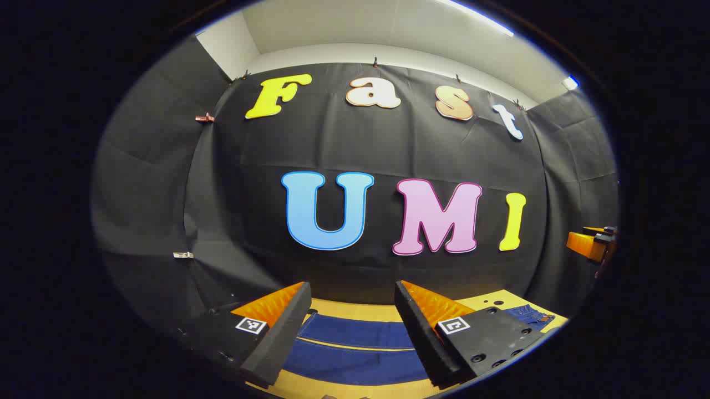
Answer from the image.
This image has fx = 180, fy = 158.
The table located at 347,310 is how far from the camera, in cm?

64.1 cm.

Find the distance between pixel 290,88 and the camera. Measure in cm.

58.6 cm.

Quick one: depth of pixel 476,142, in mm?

595 mm.

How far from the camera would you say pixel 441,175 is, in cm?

59.3 cm.

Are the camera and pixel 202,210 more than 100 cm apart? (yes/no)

No.

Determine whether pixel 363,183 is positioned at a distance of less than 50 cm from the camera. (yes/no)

No.

